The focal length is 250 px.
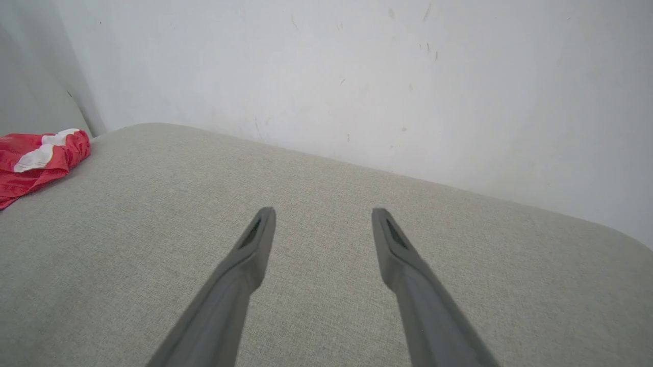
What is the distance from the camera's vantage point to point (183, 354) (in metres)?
0.053

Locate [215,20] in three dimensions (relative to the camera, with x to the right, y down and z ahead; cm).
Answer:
(-26.5, -43.0, 58.0)

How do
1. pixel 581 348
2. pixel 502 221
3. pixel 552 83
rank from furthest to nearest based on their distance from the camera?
pixel 552 83 → pixel 502 221 → pixel 581 348

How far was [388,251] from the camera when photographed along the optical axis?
0.292 feet

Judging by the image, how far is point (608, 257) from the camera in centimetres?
30.8

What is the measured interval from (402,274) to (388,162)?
557mm

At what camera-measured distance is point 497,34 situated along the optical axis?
416 millimetres

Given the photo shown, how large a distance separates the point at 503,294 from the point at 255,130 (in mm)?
666

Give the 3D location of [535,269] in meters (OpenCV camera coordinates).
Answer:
(0.240, 0.078, 0.282)

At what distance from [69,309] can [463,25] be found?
0.663m

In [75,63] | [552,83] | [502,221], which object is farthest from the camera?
[75,63]

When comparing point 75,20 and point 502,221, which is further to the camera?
point 75,20

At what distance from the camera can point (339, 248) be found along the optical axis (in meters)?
0.285

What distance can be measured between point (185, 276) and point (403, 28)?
1.744 ft

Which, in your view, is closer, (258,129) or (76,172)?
(76,172)

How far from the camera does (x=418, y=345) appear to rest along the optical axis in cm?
6.4

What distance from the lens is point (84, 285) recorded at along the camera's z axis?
239 millimetres

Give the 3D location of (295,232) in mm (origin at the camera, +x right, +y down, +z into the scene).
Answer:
(-39, 37, 302)

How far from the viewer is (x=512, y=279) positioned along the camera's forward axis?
268 millimetres

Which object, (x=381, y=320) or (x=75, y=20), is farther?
(x=75, y=20)

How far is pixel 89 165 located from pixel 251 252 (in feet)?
1.676

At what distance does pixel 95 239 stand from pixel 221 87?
52.9 centimetres

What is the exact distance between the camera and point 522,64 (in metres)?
0.425
